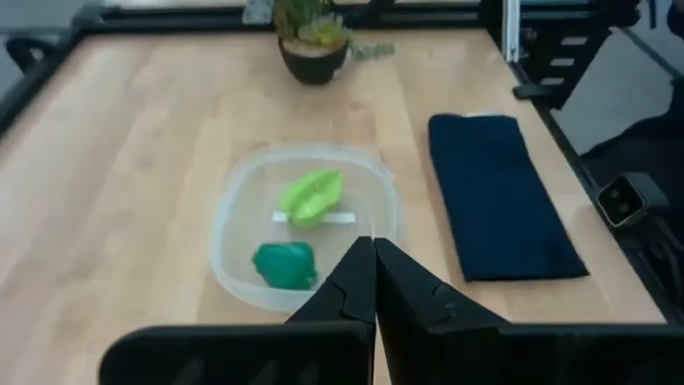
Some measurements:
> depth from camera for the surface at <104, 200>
38.6 cm.
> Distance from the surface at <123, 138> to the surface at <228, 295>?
27.9 cm.
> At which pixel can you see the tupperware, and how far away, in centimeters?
<232, 203>, 35.0 cm
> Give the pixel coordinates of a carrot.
I can't answer that: there isn't a carrot in the photo.
